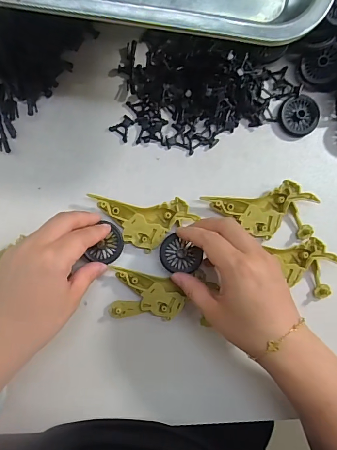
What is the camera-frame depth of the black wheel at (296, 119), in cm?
33.3
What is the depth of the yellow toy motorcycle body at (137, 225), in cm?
32.1
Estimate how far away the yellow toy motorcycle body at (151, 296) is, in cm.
32.5
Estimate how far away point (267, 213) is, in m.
0.321
